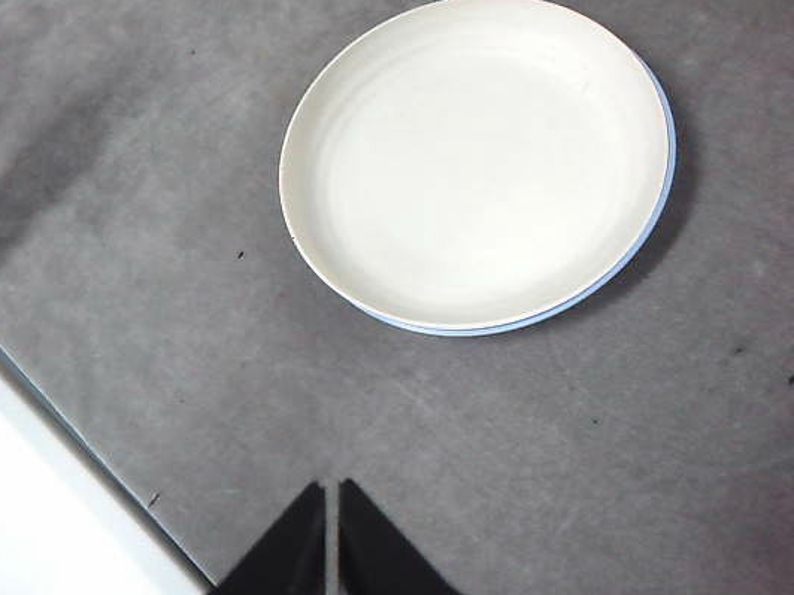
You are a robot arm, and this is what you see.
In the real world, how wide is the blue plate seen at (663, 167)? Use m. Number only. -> 0.197
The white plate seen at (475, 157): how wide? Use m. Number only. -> 0.197
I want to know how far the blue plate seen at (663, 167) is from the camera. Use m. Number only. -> 0.326
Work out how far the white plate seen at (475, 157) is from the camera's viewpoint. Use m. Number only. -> 0.386
